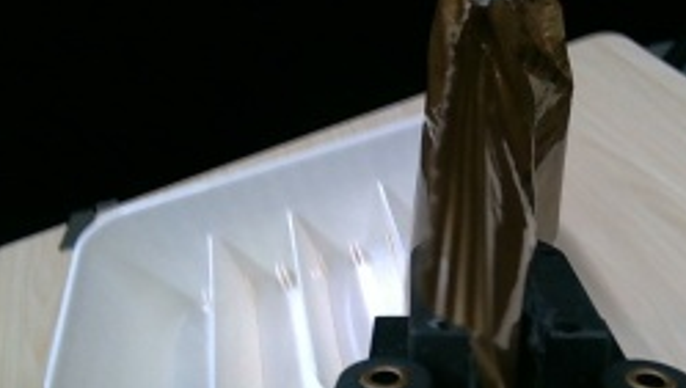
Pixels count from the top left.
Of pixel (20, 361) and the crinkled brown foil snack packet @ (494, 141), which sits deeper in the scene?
Probably pixel (20, 361).
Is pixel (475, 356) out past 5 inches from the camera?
No
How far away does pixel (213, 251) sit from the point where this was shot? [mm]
Pixel (213, 251) sits about 365 millimeters away.
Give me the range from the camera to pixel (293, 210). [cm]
Estimated at 37.8 centimeters.
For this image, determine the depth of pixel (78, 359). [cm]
About 30.6 centimeters from the camera.
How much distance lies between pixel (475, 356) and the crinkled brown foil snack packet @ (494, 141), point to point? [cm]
Somewhere around 2.8 centimeters.
